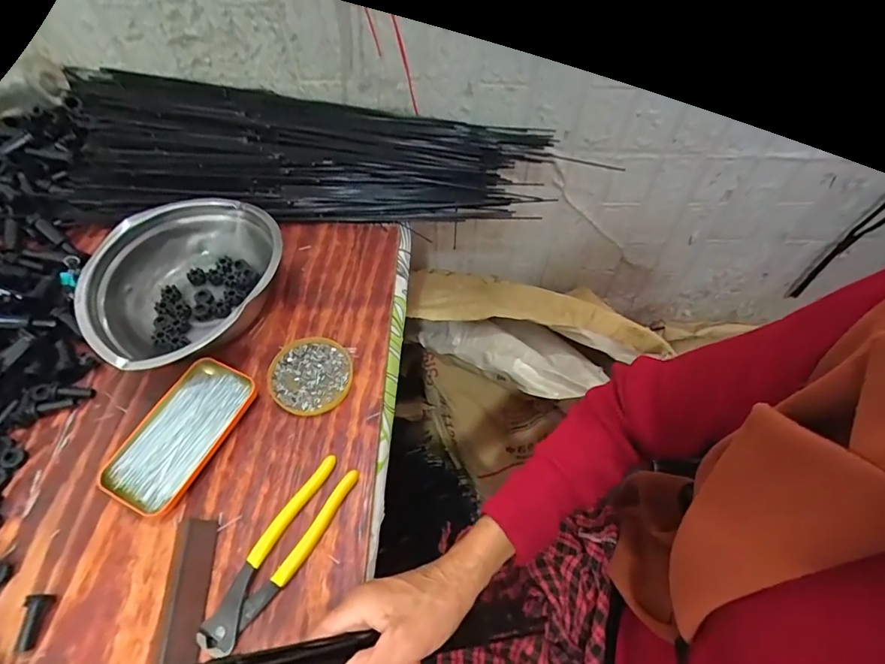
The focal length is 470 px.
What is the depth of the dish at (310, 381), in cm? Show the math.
Edge pixels: (267, 376), (353, 376)
Real span across the line of sight: about 8.7 cm
Apparent span = 353 - 267 = 86 px
Depth = focal length * real span / apparent span = 470 * 8.7 / 86 = 47.5 cm
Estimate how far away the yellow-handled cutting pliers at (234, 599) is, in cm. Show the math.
Edge pixels: (353, 469), (212, 657)
Real span across the line of sight: about 19.6 cm
Apparent span = sqrt((353 - 212)^2 + (657 - 469)^2) = 235 px
Depth = focal length * real span / apparent span = 470 * 19.6 / 235 = 39.2 cm
